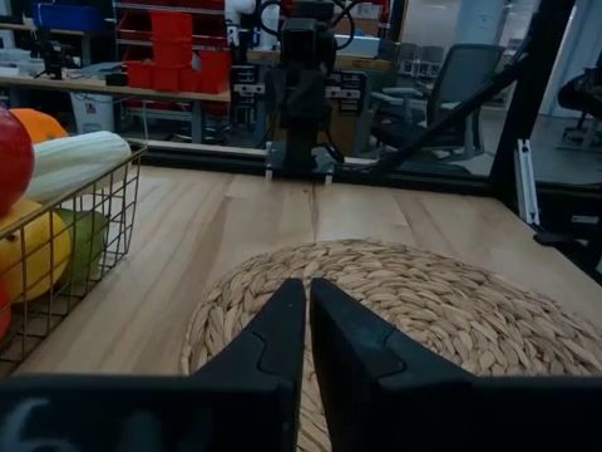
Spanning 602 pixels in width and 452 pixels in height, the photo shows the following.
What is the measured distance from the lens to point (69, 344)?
306mm

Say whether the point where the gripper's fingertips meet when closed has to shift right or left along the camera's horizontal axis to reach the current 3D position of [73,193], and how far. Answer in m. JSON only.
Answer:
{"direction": "left", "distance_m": 0.169}

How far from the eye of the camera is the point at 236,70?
1.850 ft

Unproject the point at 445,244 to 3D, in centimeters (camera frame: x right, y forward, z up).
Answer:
(19.3, 55.7, -2.5)

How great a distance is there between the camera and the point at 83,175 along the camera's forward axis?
350mm

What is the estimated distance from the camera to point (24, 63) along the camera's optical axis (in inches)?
93.11

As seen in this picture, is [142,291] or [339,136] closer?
[142,291]

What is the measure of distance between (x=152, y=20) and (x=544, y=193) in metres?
2.018

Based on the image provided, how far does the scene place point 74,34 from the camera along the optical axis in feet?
13.776

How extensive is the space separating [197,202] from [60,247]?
0.308 m

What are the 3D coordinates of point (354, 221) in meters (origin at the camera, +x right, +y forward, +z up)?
(0.076, 0.595, 0.006)

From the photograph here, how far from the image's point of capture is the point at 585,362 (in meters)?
0.349

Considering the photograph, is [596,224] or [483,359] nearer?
[483,359]

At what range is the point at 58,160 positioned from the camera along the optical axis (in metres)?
0.333

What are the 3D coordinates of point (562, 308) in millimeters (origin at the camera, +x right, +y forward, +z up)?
(260, 418, -82)

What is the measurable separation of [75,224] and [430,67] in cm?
484.4

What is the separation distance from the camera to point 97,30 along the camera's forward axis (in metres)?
4.230

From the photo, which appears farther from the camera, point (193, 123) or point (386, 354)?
point (193, 123)

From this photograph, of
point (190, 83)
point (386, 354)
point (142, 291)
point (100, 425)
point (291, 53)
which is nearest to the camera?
point (100, 425)

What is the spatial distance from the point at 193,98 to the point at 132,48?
288.5cm

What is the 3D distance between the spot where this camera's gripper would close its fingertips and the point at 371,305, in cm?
29.4

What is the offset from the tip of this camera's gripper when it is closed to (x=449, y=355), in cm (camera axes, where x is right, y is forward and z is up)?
(11.9, 23.0, -8.7)

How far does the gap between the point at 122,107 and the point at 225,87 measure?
2.740m

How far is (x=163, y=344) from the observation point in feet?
1.049

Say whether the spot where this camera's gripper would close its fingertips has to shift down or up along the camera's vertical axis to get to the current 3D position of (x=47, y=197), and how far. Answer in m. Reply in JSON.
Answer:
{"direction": "up", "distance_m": 0.044}

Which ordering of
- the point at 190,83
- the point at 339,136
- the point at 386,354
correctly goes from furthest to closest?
the point at 339,136 > the point at 190,83 > the point at 386,354

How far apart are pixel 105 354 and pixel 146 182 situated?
414 mm
